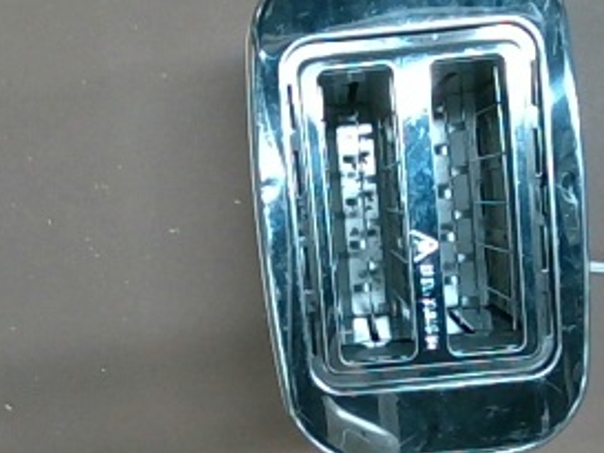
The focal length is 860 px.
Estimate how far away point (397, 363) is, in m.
0.414
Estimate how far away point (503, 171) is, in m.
0.426
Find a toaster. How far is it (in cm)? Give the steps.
Position in the image: (421, 199)
Edge pixels: (255, 216), (581, 193)
Apparent span = sqrt((581 - 255)^2 + (216 - 193)^2) = 327 px
Real span: about 15.5 cm
Depth = focal length * real span / apparent span = 860 * 15.5 / 327 = 40.8 cm
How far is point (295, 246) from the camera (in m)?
0.404
